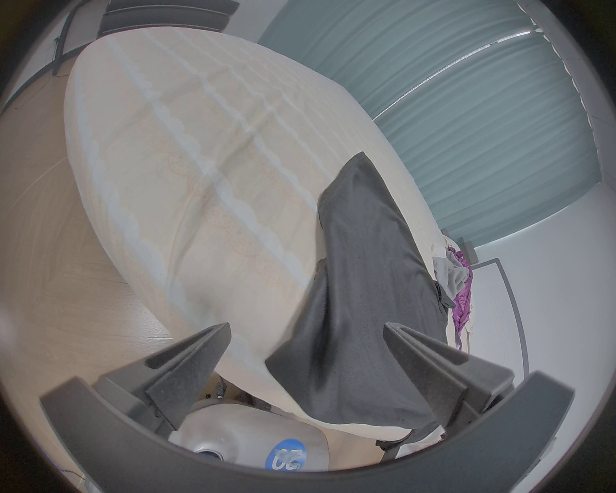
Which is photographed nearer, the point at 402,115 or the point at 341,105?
the point at 341,105

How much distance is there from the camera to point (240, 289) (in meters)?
0.109

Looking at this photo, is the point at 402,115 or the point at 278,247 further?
the point at 402,115

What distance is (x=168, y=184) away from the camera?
0.095 metres

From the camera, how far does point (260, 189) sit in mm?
147

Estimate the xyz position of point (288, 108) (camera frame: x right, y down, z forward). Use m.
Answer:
(-0.033, -0.243, 0.239)

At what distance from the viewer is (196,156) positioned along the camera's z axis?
0.372ft

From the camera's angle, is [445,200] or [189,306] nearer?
[189,306]

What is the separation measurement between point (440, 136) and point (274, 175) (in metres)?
1.715

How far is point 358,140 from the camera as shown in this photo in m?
0.426

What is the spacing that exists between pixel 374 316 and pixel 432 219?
47.37 inches

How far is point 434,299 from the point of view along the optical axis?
1.281 feet

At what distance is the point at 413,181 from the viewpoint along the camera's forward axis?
1023mm

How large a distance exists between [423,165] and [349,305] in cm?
172.0

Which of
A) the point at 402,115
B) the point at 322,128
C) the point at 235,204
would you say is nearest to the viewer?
the point at 235,204

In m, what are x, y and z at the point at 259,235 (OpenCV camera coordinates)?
(-0.039, -0.009, 0.131)

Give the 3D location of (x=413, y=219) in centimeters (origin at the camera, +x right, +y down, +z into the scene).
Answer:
(36.1, -9.2, 50.9)

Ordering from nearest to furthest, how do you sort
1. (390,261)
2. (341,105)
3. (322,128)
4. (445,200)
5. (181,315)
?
(181,315)
(390,261)
(322,128)
(341,105)
(445,200)

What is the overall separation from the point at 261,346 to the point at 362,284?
12.8 centimetres

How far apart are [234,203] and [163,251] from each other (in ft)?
0.212

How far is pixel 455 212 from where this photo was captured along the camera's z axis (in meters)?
1.345

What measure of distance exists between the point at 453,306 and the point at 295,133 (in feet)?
2.209

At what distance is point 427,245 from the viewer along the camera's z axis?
21.18 inches
